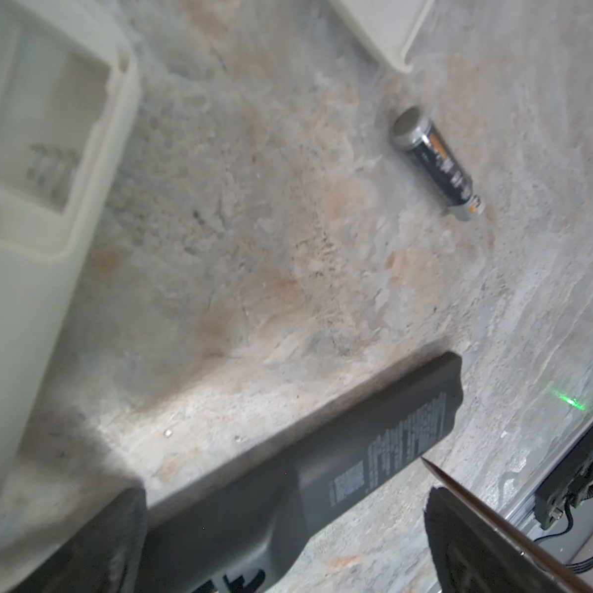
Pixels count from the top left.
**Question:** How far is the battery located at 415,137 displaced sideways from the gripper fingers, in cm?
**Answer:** 3.5 cm right

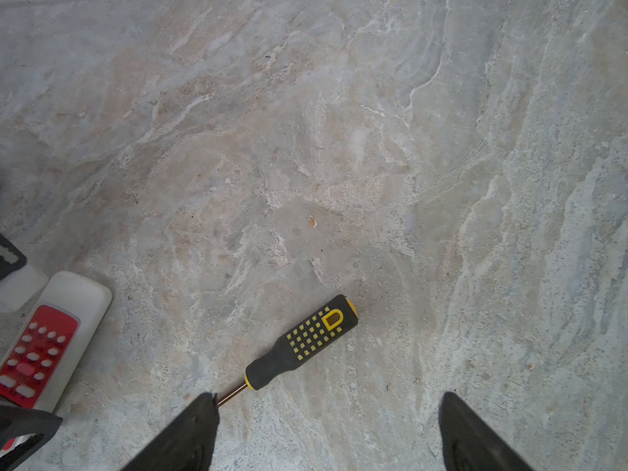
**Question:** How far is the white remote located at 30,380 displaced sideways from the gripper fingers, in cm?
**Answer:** 22.8 cm left

